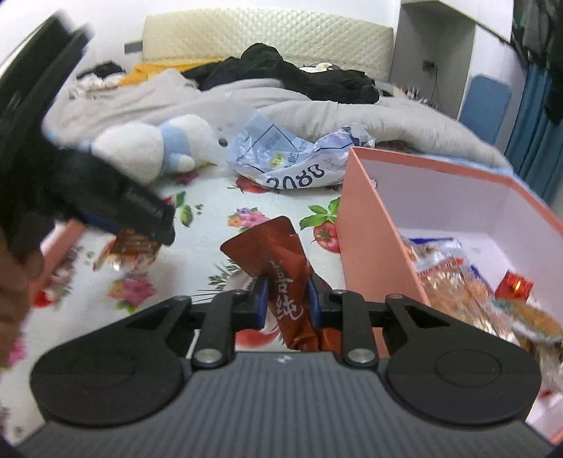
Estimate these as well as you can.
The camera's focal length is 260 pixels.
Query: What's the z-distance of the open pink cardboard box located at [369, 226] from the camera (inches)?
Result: 8.5 inches
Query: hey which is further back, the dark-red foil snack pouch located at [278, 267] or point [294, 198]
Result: point [294, 198]
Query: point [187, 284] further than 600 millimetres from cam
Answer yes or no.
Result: no
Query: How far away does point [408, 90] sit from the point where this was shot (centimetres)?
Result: 172.2 centimetres
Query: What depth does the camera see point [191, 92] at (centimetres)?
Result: 72.8 centimetres
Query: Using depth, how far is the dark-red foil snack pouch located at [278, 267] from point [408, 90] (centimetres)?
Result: 213.0 centimetres
